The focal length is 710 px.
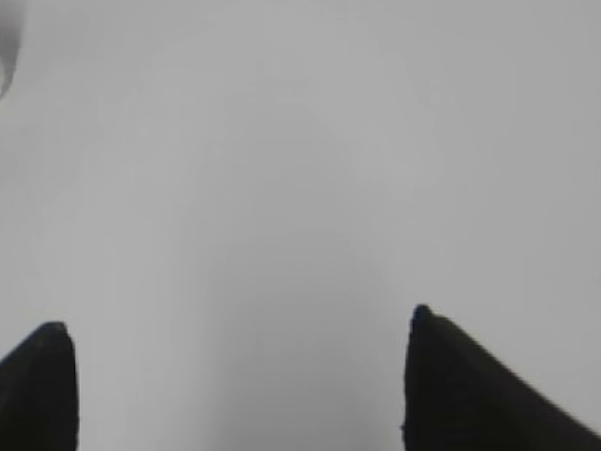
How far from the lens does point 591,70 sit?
47.3cm

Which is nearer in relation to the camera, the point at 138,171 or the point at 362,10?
the point at 138,171

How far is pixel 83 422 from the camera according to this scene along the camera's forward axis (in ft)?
1.080

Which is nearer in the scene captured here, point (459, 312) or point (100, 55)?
point (459, 312)

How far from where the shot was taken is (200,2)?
1.648 ft

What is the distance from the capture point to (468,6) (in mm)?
506

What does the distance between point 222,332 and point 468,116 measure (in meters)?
0.207

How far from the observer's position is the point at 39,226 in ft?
1.278

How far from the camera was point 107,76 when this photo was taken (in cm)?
45.8

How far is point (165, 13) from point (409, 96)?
0.181 metres

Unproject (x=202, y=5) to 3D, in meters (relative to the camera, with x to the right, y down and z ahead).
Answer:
(-0.070, -0.158, 0.501)

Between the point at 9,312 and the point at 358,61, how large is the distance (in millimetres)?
268

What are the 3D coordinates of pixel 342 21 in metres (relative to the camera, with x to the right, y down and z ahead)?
(0.029, -0.142, 0.495)

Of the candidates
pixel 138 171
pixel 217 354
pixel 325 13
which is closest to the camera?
pixel 217 354

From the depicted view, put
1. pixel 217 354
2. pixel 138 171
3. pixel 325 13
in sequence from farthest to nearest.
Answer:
pixel 325 13
pixel 138 171
pixel 217 354

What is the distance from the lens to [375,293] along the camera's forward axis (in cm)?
37.3

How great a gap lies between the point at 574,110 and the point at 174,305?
0.272 m

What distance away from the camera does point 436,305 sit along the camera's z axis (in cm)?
37.1

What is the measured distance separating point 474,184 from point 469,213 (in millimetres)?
21

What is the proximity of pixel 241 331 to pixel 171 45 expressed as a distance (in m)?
0.219

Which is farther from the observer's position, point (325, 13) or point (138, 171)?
point (325, 13)

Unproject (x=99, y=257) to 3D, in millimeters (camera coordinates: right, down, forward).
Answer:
(-109, 17, 380)

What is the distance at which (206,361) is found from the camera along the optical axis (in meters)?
0.348
